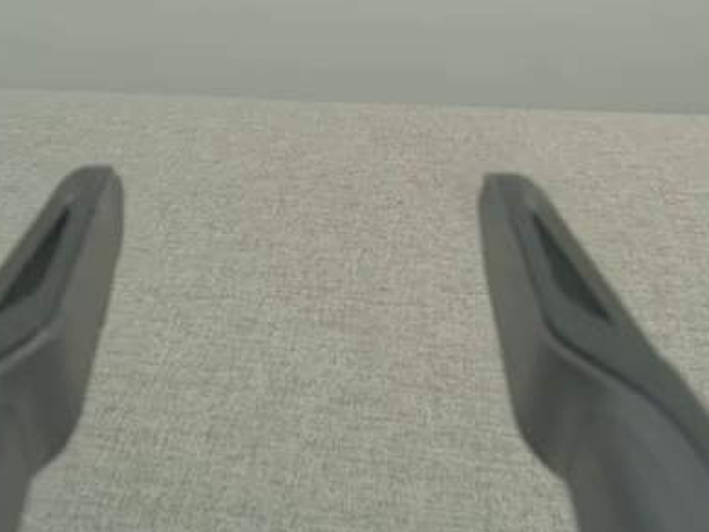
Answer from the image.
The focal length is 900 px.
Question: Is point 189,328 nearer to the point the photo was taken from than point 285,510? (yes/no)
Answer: no

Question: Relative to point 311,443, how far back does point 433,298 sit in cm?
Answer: 5.3cm more distance.

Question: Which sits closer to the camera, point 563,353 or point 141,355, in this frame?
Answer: Point 563,353 is nearer.

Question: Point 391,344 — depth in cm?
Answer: 31.1cm, roughly.

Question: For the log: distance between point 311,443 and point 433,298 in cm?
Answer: It comes to 7.8cm.

